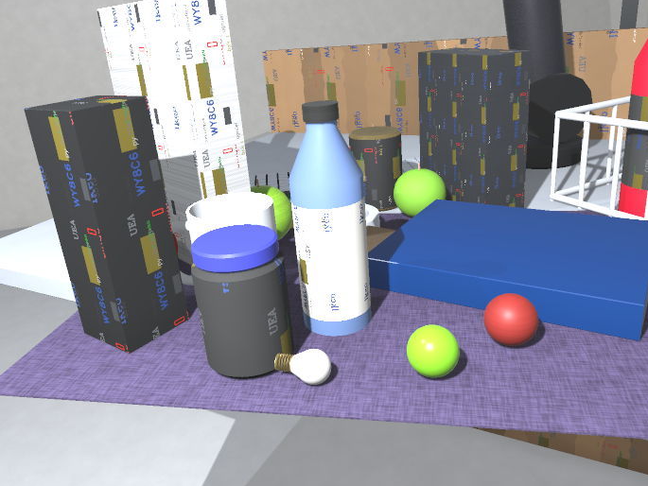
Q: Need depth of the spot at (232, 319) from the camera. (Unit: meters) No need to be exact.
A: ~0.43 metres
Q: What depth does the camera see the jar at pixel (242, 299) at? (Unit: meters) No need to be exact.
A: ~0.42 metres
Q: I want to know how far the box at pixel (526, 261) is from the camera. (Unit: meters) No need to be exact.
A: ~0.54 metres
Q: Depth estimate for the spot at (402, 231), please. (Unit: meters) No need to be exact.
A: ~0.64 metres
